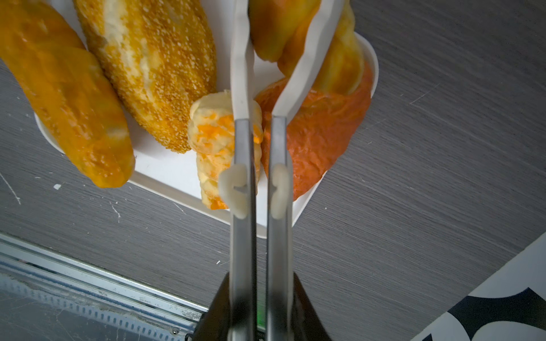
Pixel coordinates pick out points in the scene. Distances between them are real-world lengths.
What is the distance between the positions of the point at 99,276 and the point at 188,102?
33.6cm

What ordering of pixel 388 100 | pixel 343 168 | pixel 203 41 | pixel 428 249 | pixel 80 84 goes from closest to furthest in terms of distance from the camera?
1. pixel 80 84
2. pixel 203 41
3. pixel 388 100
4. pixel 343 168
5. pixel 428 249

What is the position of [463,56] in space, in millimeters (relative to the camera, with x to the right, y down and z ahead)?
(183, -98, 173)

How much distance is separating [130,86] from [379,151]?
0.24 metres

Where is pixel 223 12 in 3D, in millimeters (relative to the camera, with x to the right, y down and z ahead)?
(-33, -130, 167)

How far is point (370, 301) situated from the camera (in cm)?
29.5

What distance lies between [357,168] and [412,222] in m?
0.10

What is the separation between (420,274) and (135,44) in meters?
0.40

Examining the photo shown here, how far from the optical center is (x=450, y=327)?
13.34 inches

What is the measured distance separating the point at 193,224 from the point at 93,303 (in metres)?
0.26

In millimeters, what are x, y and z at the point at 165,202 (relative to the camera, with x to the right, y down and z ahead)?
(-124, 37, 251)

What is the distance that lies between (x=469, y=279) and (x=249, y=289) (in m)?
0.38

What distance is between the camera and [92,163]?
0.15m

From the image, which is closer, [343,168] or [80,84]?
[80,84]

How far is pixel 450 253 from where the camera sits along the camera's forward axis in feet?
0.83

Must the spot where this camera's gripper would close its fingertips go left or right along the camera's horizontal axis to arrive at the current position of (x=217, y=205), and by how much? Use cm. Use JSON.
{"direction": "left", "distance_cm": 4.1}

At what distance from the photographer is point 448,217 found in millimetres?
234

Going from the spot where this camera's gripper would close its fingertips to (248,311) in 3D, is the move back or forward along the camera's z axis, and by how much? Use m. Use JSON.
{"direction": "back", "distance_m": 0.032}

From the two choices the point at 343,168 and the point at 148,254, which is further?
the point at 148,254

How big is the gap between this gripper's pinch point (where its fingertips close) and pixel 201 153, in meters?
0.10

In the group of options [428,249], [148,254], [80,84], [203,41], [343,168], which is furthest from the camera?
[148,254]

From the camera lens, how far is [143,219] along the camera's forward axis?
0.861 feet

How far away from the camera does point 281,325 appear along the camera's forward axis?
0.06m

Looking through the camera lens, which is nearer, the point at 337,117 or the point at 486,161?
the point at 337,117

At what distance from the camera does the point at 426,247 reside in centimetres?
25.2

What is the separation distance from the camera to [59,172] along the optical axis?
0.799ft

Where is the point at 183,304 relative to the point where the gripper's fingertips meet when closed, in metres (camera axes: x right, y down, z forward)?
(-0.129, 0.158, 0.229)
